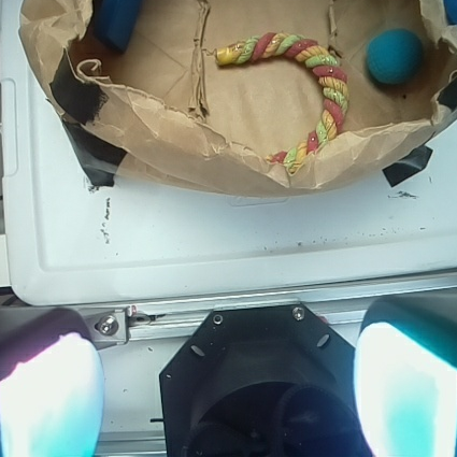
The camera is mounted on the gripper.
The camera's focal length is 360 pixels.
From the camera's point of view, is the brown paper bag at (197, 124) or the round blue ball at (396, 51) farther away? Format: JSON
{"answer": "round blue ball"}

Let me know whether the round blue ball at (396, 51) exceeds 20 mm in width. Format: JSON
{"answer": true}

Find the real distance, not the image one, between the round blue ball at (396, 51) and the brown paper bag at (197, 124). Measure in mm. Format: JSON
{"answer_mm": 181}

